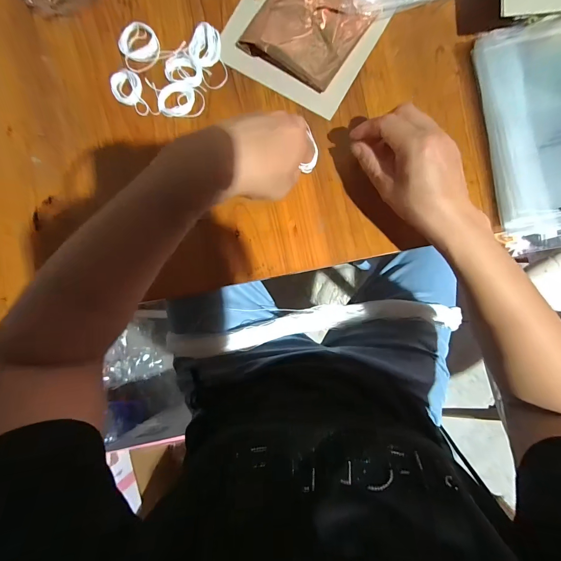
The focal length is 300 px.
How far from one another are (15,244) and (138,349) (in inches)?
33.31

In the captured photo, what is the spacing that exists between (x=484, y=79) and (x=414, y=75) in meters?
0.070

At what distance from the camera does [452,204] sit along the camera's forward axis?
0.257 metres

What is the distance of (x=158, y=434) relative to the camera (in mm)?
861

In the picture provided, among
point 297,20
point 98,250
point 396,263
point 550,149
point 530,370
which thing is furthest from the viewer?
point 396,263

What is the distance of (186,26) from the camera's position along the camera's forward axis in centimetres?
35.4

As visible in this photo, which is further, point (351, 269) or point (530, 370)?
point (351, 269)

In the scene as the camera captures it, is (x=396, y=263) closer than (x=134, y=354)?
Yes

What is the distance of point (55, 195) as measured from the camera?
1.168ft

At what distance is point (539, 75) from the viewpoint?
305 mm

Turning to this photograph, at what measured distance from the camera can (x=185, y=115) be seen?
13.81 inches

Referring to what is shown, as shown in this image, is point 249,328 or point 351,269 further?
point 351,269

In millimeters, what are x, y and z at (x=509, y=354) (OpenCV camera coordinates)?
(212, 68, 276)

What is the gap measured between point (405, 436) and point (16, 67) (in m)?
0.609

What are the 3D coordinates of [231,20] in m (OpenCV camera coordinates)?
(-0.057, -0.302, 0.346)

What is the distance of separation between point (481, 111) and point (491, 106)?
11 millimetres

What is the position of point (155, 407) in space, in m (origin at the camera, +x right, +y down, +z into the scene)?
(-0.469, 0.475, 1.117)

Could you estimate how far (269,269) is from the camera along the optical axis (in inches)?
13.46

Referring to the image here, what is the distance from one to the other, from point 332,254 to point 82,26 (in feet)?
1.331

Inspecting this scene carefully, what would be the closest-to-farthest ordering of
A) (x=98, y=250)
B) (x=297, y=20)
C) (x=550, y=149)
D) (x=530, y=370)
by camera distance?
1. (x=98, y=250)
2. (x=530, y=370)
3. (x=550, y=149)
4. (x=297, y=20)

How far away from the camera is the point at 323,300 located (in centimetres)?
106.2

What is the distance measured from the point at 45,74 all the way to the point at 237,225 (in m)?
0.310

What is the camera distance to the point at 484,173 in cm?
32.2
